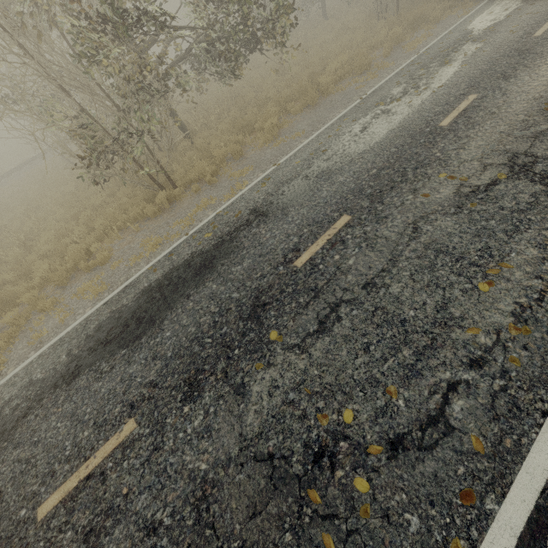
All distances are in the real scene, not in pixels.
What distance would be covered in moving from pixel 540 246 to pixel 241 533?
5.06 m

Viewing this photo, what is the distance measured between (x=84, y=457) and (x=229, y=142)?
11.2 m

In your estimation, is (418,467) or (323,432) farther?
(323,432)

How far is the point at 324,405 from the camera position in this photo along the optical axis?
3295mm

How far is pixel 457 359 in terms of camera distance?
317 centimetres

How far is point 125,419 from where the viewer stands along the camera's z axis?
13.3ft

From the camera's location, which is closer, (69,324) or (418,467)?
(418,467)

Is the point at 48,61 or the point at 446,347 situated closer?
the point at 446,347

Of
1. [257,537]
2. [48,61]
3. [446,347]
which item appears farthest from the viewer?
[48,61]

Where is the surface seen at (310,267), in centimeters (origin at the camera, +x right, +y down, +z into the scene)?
(64, -11, 481)

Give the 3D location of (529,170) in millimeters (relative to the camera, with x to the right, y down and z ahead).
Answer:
(4311, -1740, 4621)

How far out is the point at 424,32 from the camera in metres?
12.4

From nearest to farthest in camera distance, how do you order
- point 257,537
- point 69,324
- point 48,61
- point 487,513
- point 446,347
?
point 487,513 < point 257,537 < point 446,347 < point 69,324 < point 48,61

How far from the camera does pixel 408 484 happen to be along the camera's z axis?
8.61 ft

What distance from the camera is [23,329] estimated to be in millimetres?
7285

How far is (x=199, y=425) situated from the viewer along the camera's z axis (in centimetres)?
363

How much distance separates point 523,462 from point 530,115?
6.48 metres

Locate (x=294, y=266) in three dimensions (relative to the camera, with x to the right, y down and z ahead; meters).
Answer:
(0.38, -0.13, 4.95)

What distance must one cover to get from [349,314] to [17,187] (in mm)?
27095

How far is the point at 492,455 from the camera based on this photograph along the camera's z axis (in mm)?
2580

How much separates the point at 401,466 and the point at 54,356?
21.7 ft

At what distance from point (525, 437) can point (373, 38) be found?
1726cm

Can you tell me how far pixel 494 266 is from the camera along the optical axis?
3.74m
